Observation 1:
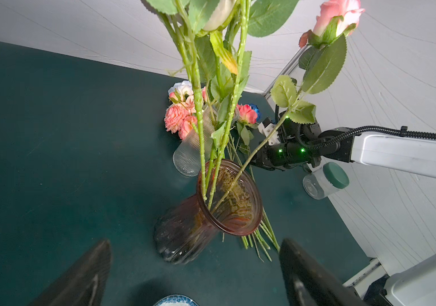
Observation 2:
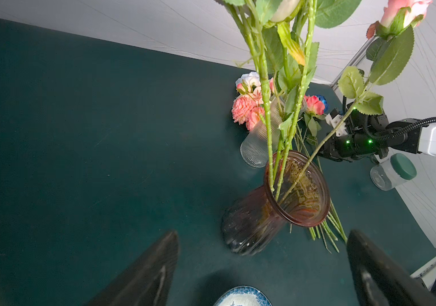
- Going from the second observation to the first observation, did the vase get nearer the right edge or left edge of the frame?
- Left edge
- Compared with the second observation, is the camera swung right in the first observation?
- Yes
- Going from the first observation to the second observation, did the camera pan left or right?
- Left
